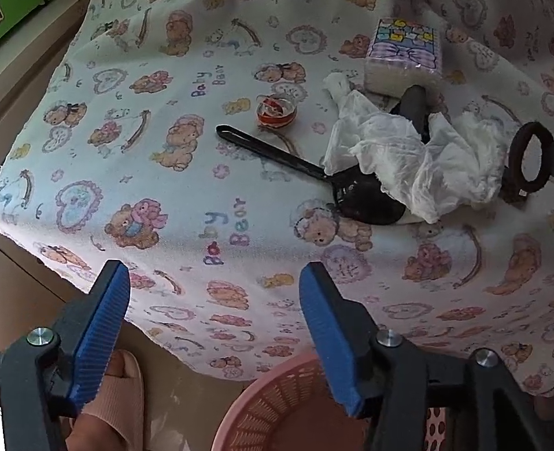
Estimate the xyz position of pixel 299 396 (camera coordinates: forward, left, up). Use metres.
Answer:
(0.450, -0.040, -0.236)

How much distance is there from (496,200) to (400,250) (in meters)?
0.071

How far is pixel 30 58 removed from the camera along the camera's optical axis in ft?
0.946

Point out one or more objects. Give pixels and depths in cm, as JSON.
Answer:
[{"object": "crumpled white tissue", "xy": [410, 160], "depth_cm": 15.5}]

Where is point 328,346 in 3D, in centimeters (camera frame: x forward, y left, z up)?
(9.1, -1.4, -3.2)

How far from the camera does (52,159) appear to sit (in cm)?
20.2

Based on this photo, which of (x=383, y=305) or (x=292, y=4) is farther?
(x=292, y=4)

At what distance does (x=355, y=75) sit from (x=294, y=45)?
62 millimetres

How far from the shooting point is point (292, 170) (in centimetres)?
18.9

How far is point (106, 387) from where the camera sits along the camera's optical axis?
1.467 feet

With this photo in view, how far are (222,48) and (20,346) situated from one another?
0.265m

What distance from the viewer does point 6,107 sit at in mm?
275

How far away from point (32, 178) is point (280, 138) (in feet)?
0.542

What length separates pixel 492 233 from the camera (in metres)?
0.161

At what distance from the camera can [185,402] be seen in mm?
497

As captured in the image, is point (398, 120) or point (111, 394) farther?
point (111, 394)

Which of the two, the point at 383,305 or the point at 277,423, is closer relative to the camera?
the point at 383,305

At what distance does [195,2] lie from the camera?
0.244 meters
